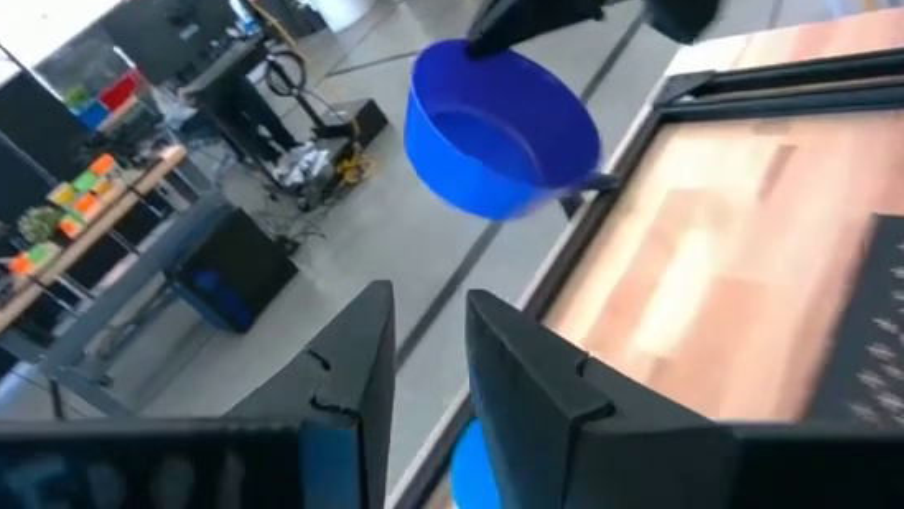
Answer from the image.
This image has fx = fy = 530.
Question: Quick one: depth of the blue bowl located at (503,139)?
1) 20 cm
2) 36 cm
Answer: 2

Question: Please work out how wide the blue bowl located at (503,139) is.
1) 12 cm
2) 18 cm
3) 8 cm
Answer: 1

